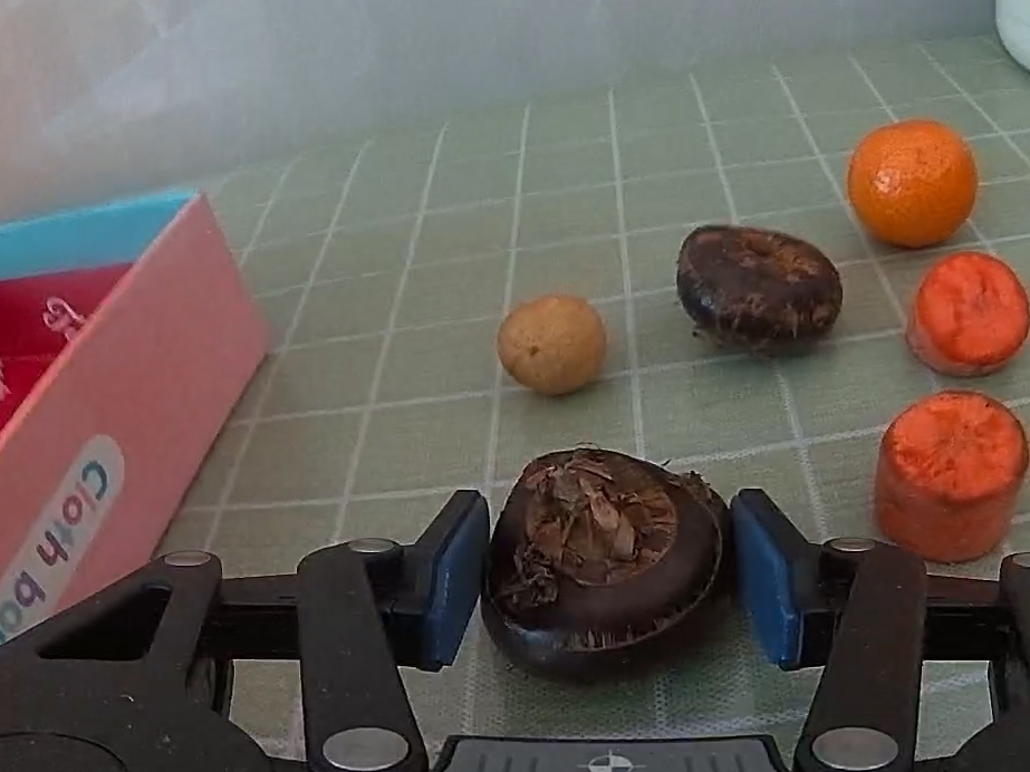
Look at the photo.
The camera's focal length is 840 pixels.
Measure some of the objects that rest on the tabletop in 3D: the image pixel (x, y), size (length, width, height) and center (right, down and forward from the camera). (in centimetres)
1. orange cylindrical block: [952, 469], [3.1, 2.7, 2.3], [8.8, 2.3, 15.3] cm

